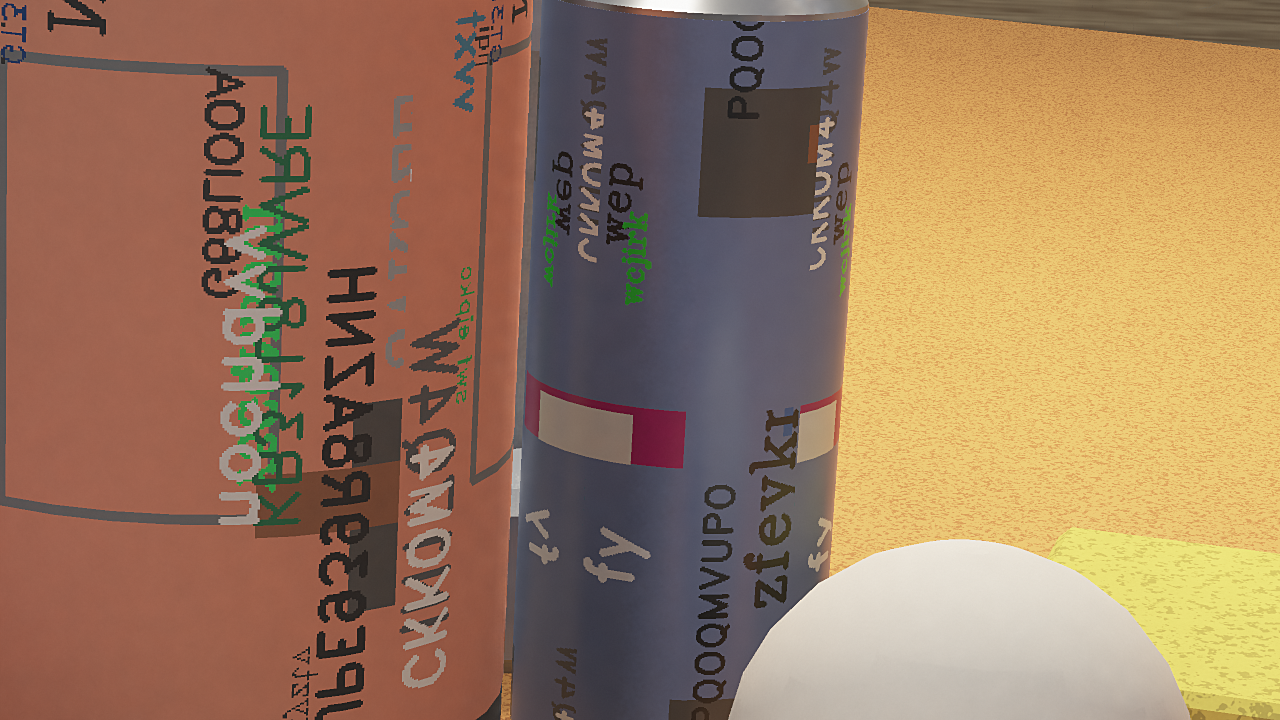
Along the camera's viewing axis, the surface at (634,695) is 0.51 metres out.
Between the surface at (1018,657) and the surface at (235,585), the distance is 0.10 metres.
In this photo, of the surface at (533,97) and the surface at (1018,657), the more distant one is the surface at (533,97).
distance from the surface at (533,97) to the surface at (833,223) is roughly 0.09 metres
